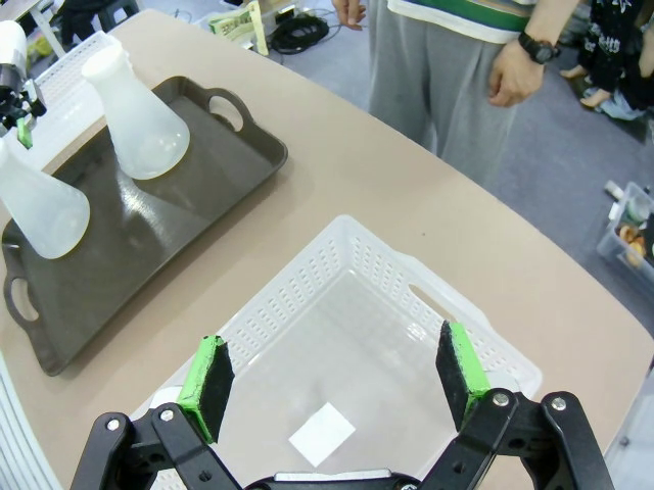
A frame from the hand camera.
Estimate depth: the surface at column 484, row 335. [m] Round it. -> 0.26 metres
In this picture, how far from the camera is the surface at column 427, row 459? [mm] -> 286 millimetres
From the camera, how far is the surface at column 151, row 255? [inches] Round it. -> 15 inches
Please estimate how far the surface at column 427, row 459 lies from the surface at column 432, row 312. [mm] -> 134 millimetres
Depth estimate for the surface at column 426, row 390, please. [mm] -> 313 millimetres
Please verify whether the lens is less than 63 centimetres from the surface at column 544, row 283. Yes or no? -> Yes
